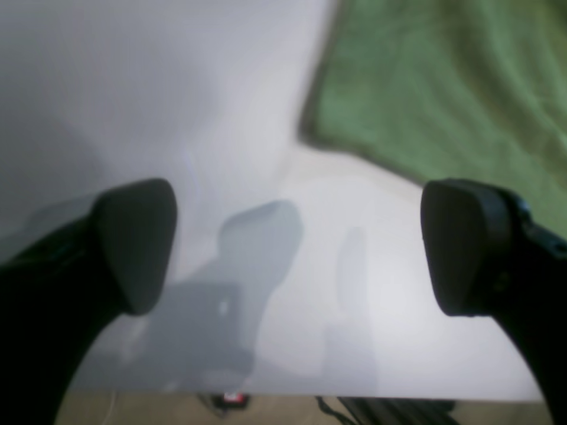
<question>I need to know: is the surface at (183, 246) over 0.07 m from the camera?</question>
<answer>yes</answer>
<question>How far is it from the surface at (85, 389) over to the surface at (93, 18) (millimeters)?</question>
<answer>approx. 152 mm</answer>
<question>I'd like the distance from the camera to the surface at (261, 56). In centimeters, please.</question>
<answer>approx. 15.2 cm</answer>
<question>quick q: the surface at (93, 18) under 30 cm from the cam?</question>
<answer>yes</answer>
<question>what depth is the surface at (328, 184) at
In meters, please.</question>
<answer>approx. 0.172 m</answer>
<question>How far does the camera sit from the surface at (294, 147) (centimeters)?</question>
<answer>approx. 16.2 cm</answer>
